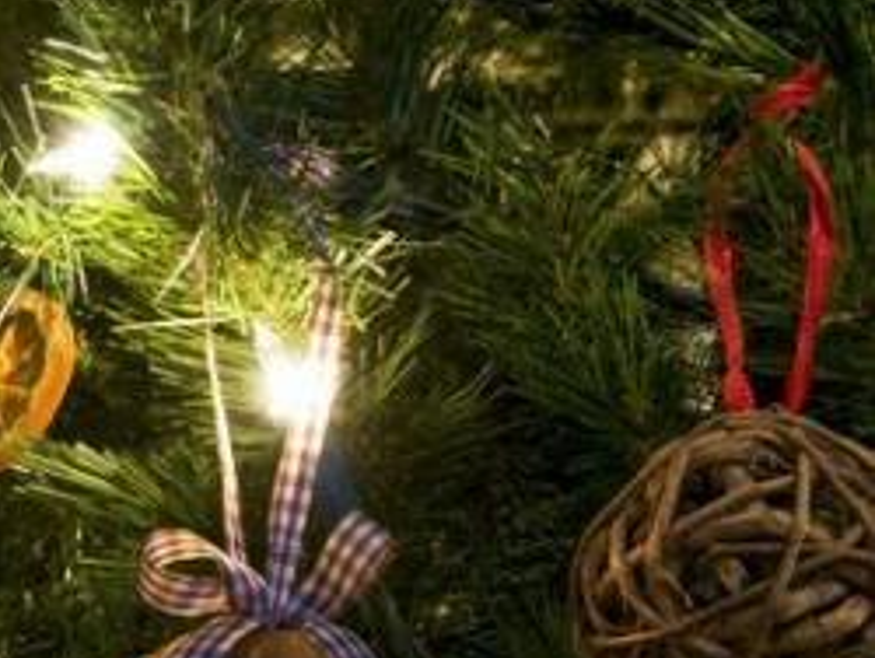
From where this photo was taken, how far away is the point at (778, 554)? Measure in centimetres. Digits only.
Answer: 69.1
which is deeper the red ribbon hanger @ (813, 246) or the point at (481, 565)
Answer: point at (481, 565)
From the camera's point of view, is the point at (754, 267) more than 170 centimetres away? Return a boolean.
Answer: false
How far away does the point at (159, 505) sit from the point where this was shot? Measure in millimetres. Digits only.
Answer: 816
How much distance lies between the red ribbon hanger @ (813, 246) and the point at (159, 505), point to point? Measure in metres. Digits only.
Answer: 0.177
